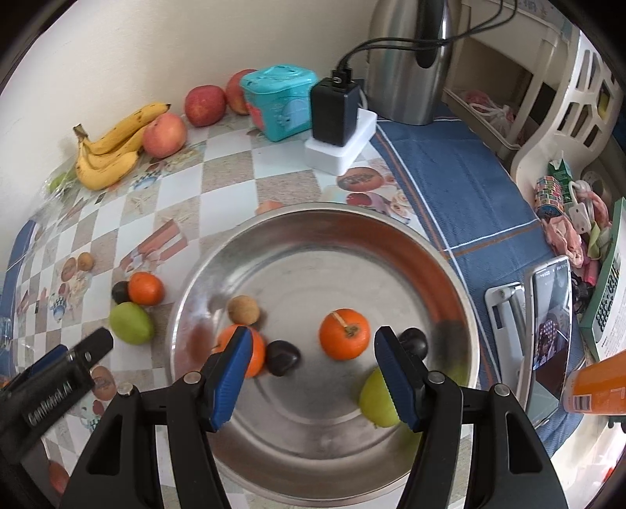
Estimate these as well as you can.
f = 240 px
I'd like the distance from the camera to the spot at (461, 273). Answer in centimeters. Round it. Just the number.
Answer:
20
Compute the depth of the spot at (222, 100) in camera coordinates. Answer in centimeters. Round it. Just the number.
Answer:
29
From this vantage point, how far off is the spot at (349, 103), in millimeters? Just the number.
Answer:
180
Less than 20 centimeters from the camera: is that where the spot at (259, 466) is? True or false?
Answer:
True.
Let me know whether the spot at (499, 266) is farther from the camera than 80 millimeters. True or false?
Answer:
True.
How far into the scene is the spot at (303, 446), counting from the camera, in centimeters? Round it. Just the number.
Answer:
15
